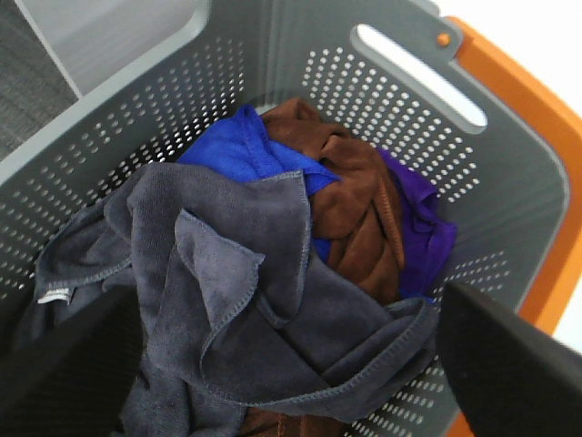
Operator: I need the approach-axis distance from the fingertips to the basket atop blue cloth near (236, 150). In m, please.
Robot: roughly 0.245 m
Operator: How deep is the towel near (246, 300) relative to the fingertips, in the gripper's pointing direction in m?
Robot: roughly 0.117 m
Operator: hmm, the towel near (246, 300)... left of my hand or right?
Robot: left
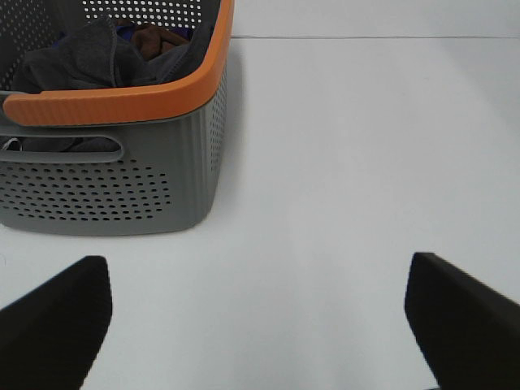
Operator: I need the approach-axis distance from the fingertips to the dark charcoal towel near (89, 57). In m, please.
Robot: roughly 0.357 m
Operator: hmm, the dark charcoal towel near (89, 57)... left of my hand or right?
Robot: left
